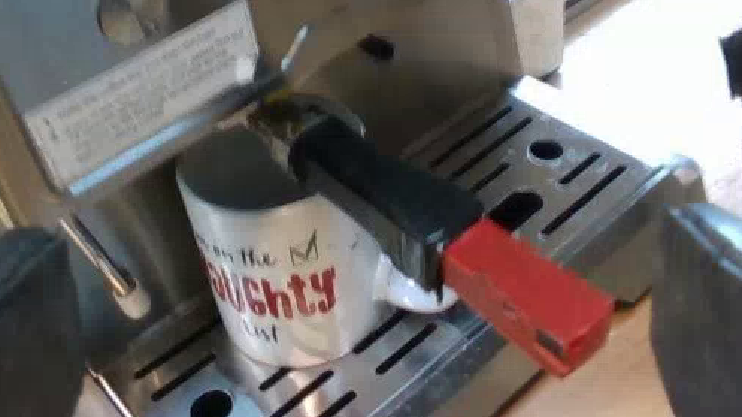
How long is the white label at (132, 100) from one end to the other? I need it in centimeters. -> 6.9 centimetres.
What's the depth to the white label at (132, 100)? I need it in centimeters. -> 24.8 centimetres.
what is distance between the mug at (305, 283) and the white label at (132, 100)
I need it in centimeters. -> 15.6 centimetres.
